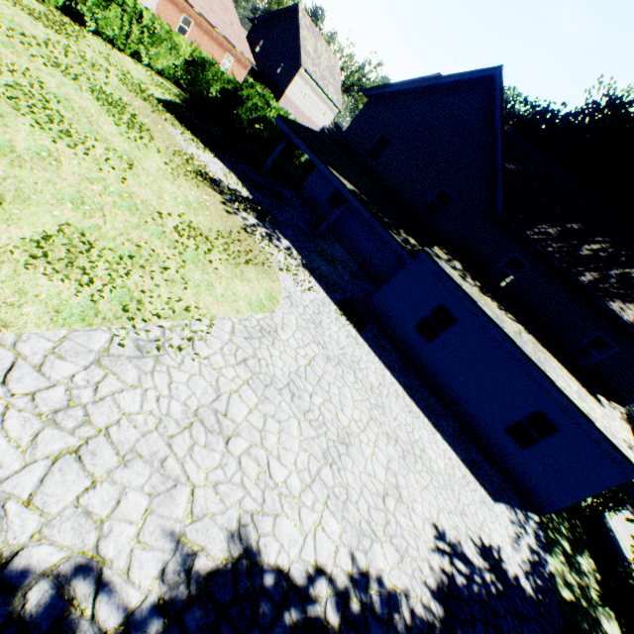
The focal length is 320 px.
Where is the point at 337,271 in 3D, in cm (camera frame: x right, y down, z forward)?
(96, -213, 1497)

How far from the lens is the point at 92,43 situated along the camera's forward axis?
13492 mm

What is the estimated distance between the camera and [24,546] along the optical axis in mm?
2775

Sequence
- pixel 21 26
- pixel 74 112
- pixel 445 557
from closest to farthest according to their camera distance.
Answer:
pixel 445 557 < pixel 74 112 < pixel 21 26

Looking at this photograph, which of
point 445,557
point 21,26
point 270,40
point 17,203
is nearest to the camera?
point 17,203

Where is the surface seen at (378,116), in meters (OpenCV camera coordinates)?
(3.60, -11.67, 18.44)

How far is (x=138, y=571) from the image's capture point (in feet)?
10.4

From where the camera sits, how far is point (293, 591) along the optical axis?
4020 mm

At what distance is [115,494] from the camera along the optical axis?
346cm

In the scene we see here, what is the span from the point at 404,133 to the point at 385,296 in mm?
10444

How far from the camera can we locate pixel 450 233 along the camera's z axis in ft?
55.6

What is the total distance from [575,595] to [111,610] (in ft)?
40.4

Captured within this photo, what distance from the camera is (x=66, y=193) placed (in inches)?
243

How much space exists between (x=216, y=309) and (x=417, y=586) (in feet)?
20.8

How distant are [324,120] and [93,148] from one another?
45.8 meters

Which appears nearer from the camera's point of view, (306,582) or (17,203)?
(306,582)

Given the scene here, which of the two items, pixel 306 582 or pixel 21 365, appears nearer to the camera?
pixel 21 365

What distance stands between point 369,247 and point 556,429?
41.2ft

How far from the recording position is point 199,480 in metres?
4.16

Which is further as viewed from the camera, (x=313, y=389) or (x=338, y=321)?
(x=338, y=321)

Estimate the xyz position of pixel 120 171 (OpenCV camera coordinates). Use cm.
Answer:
(-497, -367, 802)

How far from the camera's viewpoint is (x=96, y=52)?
13.1m

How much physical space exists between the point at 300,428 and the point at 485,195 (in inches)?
617
